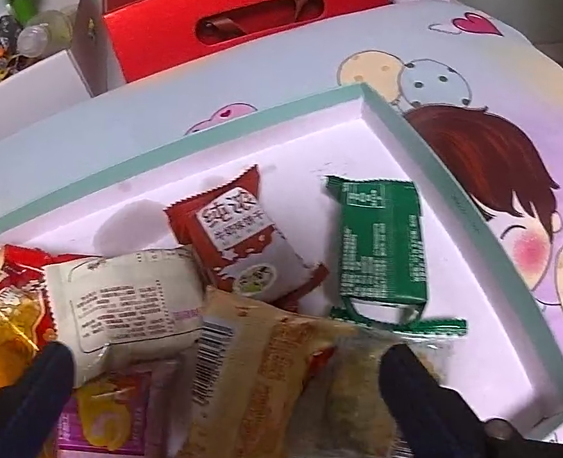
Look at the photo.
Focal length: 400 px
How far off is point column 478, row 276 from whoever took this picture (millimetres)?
~194 millimetres.
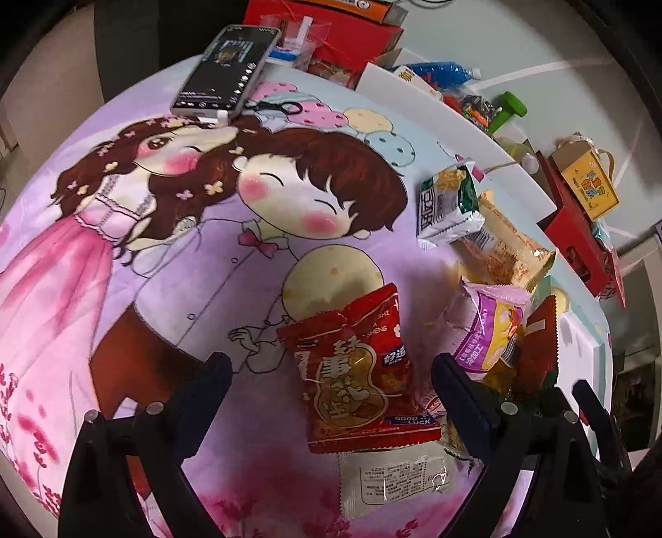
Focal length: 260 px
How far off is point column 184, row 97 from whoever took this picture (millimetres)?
~173 millimetres.
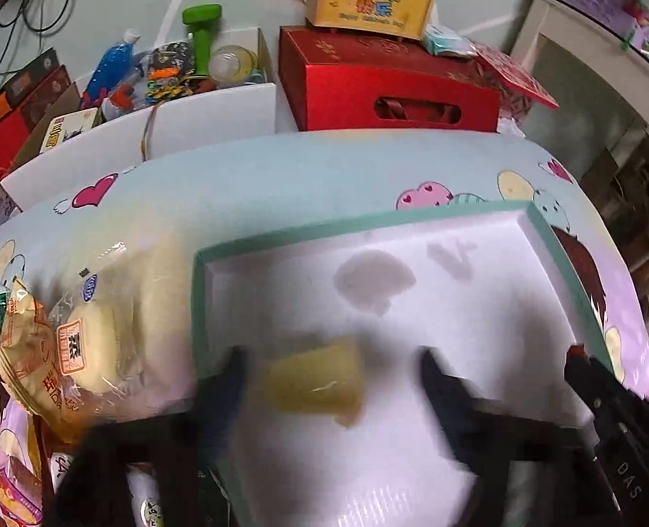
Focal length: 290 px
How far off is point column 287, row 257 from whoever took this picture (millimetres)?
~192 millimetres.
